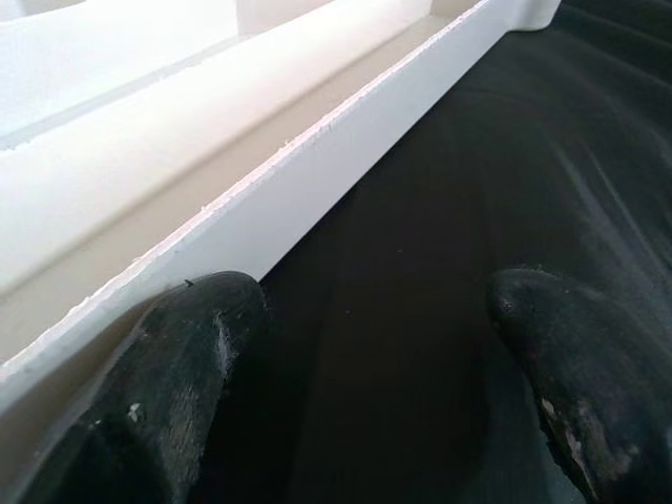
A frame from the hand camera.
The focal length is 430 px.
closer to viewer the spot at pixel (513, 236) vs the spot at pixel (142, 302)	spot at pixel (142, 302)
